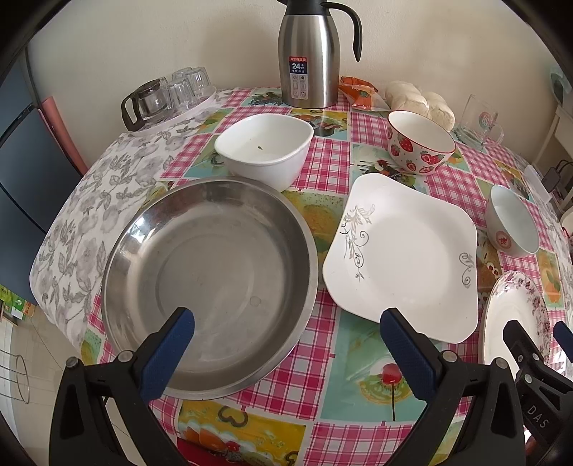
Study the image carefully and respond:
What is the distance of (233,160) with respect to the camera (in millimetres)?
215

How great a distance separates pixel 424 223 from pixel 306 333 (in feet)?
0.60

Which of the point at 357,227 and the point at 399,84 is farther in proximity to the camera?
the point at 399,84

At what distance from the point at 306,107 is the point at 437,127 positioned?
0.26 meters

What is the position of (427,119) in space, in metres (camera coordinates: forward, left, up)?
(0.261, -0.233, 0.209)

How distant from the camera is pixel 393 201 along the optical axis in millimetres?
231

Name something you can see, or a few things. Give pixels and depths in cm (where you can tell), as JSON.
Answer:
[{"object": "steel pan", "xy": [208, 280], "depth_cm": 21.4}, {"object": "square plate", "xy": [405, 255], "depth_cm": 20.8}, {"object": "desk", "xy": [322, 391], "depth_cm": 15.4}, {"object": "grey leaf-print cloth", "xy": [90, 201]}]

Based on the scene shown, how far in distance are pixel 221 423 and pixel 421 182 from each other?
380 mm

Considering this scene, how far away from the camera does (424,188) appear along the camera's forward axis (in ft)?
0.86

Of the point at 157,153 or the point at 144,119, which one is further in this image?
the point at 144,119

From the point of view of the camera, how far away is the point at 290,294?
196mm

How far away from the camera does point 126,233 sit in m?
0.21

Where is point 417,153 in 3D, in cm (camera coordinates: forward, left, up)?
(23.2, -17.4, 12.3)

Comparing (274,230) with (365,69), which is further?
(365,69)

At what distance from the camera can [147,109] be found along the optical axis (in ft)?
1.32

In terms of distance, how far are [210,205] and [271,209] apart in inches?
3.22

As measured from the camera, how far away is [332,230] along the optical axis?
0.773 feet

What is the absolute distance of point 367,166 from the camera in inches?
11.27
